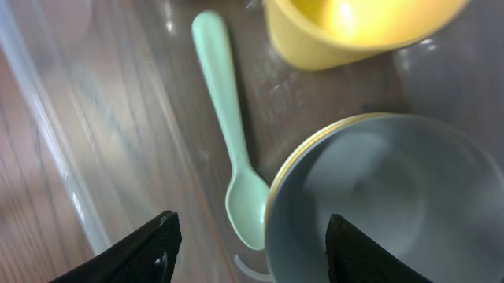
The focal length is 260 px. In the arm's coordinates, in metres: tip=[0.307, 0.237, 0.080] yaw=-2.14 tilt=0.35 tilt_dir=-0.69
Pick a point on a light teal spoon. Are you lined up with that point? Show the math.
Light teal spoon: at (247, 189)
Going straight down, the gripper lands at: (244, 179)
Gap right in the picture ≈ 0.002 m
Gap up in the picture ≈ -0.007 m
Picture right, in the arm's axes = (cos(yaw), sin(yaw)) = (cos(-2.14), sin(-2.14)) = (-0.539, -0.842)
Picture up, in the arm's axes = (-sin(yaw), cos(yaw)) = (0.842, -0.539)
Move = gap right × picture right + gap up × picture up = 0.002 × (-0.539, -0.842) + (-0.007) × (0.842, -0.539) = (-0.007, 0.002) m
Goal = tip + move = (0.307, 0.237) + (-0.007, 0.002) = (0.300, 0.239) m
Length of the move = √((-0.007)² + 0.002²) = 0.007 m
Lined up (within 0.02 m)? 0.007 < 0.02, so yes
